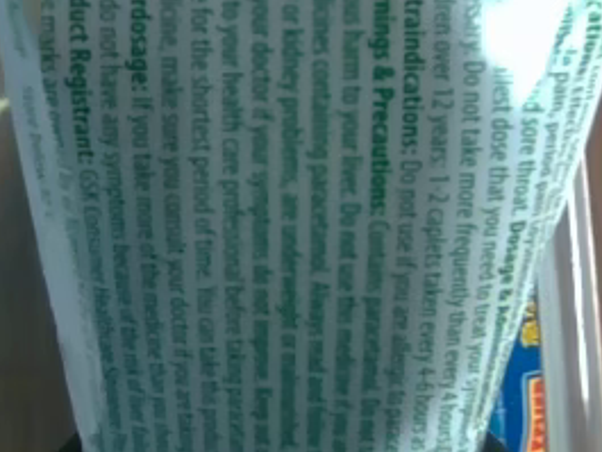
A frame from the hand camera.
Q1. How far does the camera sit from the spot at column 353, row 332 in centimeters?
A1. 6.7cm

Q2. Depth reading at the spot at column 21, row 21 in centimeters?
A2. 5.6cm

Q3. the camera and the spot at column 151, row 191 more than 3cm apart? Reply YES or NO.
A3. YES

Q4. In this picture, how far from the camera is the spot at column 455, row 366 in centimeters?
A4. 6.8cm

Q5. what depth is the spot at column 126, row 303 at
In centimeters, please.
A5. 6.5cm

Q6. Is the spot at column 591, row 257 nearer to the camera than the spot at column 471, row 201, or the other way round?
A6. The spot at column 471, row 201

Q7. I need the actual distance from the spot at column 353, row 332 to the spot at column 471, row 201, not the on-screen one. In centimeters, please.
A7. 1.6cm

